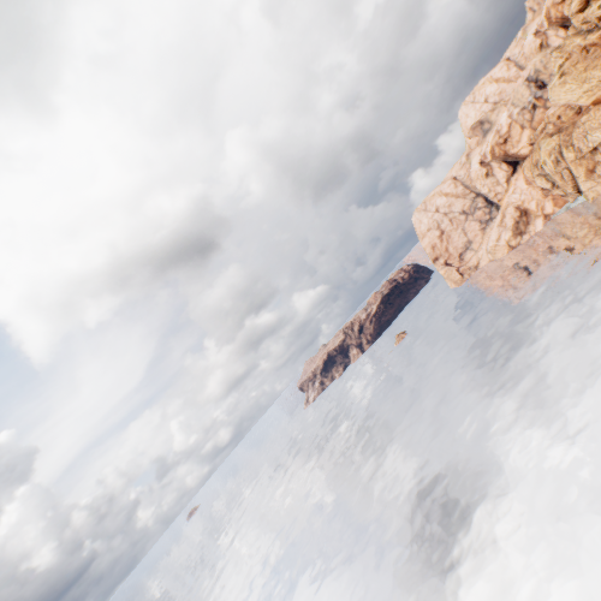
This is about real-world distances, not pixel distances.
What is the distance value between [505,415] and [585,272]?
30.5 m

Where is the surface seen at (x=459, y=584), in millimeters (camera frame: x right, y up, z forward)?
(15782, -28583, 42441)

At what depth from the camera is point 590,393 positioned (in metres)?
47.2

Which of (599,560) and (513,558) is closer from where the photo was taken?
(599,560)

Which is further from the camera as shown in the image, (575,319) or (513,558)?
(575,319)

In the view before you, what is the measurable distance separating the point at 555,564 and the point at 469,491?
16.4 meters

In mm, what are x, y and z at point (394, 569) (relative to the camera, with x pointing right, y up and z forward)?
(11658, -34149, 52753)

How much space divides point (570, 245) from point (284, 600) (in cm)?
8705

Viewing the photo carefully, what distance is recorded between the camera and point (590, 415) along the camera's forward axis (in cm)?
4491

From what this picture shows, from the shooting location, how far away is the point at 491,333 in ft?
273

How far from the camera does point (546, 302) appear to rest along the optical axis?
73.0 m

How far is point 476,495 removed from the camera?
5033cm

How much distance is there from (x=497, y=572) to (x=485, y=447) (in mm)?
18274

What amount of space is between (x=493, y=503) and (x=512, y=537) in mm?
5735

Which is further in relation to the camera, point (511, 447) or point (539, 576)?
point (511, 447)

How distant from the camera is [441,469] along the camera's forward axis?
200 feet

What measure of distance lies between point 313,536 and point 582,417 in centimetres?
5787

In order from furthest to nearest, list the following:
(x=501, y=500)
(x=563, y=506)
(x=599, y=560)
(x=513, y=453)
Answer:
1. (x=513, y=453)
2. (x=501, y=500)
3. (x=563, y=506)
4. (x=599, y=560)

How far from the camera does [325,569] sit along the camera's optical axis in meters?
67.8

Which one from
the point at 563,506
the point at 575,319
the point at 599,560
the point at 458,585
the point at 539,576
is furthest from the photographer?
the point at 575,319

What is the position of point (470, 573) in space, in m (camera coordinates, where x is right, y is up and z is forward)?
(16.84, -27.42, 42.38)

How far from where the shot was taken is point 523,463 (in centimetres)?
4782

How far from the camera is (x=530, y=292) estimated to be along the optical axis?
81.7 metres
